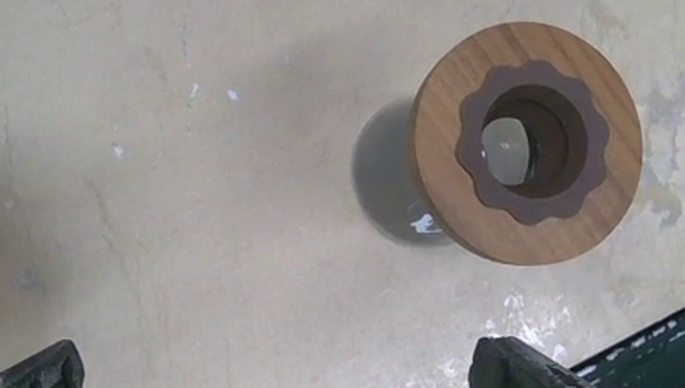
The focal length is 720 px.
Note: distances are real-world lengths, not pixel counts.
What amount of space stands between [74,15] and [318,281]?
0.201 m

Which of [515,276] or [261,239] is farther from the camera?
[515,276]

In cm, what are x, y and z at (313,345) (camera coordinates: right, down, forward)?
(-1.7, 8.7, 40.8)

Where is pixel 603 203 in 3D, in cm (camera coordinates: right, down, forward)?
(10.7, 0.4, 29.6)

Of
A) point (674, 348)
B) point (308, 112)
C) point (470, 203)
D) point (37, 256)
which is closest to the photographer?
point (470, 203)

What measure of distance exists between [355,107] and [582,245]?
0.584 ft

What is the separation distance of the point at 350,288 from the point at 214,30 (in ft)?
0.548

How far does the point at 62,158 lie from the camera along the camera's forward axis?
0.390 m

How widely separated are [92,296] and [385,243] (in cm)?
16.7

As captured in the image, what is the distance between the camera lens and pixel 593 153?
297 mm

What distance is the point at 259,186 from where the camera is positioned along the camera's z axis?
16.18 inches

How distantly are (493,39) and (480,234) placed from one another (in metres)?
0.079

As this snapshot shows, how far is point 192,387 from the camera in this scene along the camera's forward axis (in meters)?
0.391

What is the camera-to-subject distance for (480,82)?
0.953ft

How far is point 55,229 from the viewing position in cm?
38.5

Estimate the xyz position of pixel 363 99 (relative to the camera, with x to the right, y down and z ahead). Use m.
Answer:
(0.012, -0.055, 0.430)

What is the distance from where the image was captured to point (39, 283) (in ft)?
1.247

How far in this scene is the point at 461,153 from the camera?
0.935 feet

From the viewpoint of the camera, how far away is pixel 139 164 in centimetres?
39.8

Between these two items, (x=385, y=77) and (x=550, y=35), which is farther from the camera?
(x=385, y=77)

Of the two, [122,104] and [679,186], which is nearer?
[122,104]

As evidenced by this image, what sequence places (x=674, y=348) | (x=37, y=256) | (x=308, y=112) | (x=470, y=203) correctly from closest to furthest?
1. (x=470, y=203)
2. (x=37, y=256)
3. (x=308, y=112)
4. (x=674, y=348)

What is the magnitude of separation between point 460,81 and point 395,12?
0.541 feet
